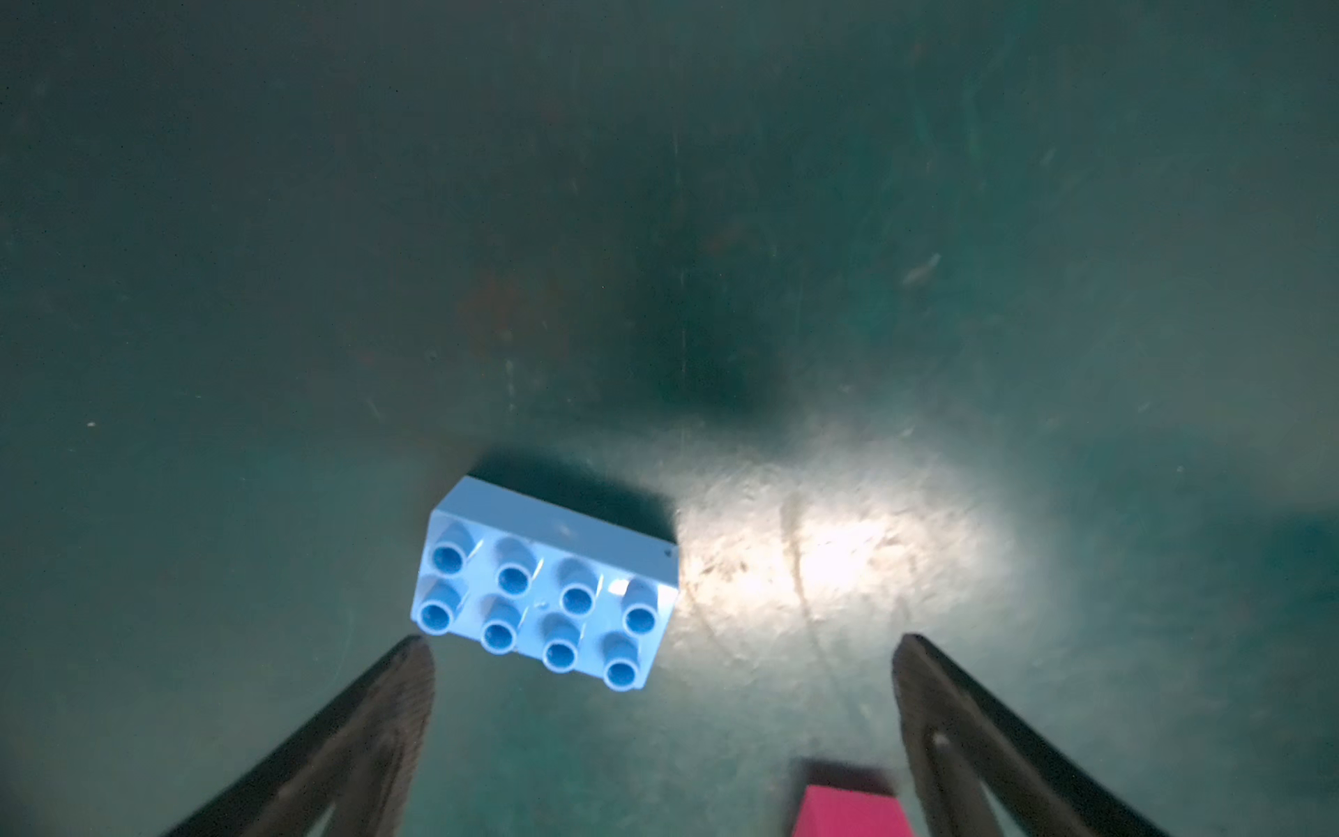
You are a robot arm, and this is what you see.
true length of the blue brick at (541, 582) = 5.9 cm
